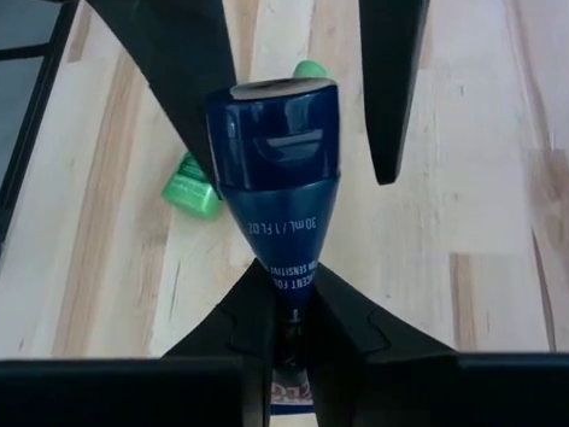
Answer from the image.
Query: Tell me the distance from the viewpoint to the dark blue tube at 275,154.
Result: 2.9 in
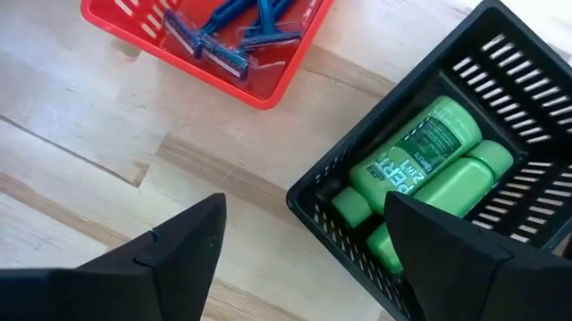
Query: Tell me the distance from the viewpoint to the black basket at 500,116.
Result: 7.5 in
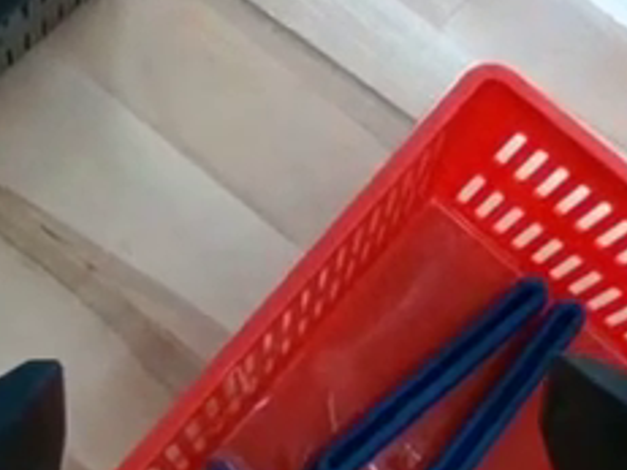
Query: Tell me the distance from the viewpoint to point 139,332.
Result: 9.9 in
